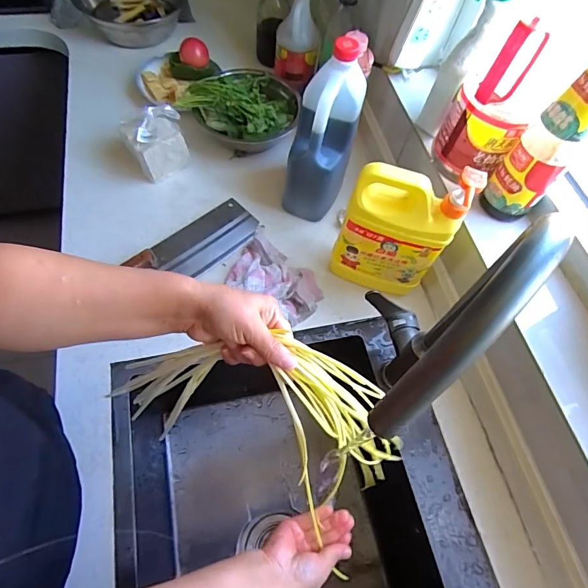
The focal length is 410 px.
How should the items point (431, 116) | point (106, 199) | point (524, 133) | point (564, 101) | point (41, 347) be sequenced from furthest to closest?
point (106, 199) → point (431, 116) → point (524, 133) → point (564, 101) → point (41, 347)

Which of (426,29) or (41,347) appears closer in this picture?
(41,347)

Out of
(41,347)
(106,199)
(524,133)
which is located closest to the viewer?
(41,347)

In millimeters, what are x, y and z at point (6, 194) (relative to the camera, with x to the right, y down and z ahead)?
(-1006, -347, 1385)

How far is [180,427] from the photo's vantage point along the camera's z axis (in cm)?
74.2

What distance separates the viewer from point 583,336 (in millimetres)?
531

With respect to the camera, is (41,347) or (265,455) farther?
(265,455)

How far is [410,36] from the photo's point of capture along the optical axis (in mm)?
682

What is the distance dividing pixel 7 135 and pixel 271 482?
4.362ft

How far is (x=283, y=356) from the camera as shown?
14.98 inches

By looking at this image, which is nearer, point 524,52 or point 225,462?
point 524,52

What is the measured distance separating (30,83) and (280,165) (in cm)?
90.0

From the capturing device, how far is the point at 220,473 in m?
0.729

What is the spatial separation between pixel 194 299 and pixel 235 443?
47.6cm

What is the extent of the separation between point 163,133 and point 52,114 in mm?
813

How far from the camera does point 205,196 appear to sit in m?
0.741

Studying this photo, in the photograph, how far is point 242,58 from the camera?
4.129ft

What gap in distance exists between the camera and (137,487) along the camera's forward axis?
537 mm

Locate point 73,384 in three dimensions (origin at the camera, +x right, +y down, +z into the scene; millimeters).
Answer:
(-310, 126, 564)

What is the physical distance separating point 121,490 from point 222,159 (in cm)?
60.2

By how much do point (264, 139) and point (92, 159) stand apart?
343 millimetres

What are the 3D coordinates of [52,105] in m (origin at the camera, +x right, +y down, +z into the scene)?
(-0.736, -0.574, 1.205)

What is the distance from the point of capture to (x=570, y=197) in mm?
541
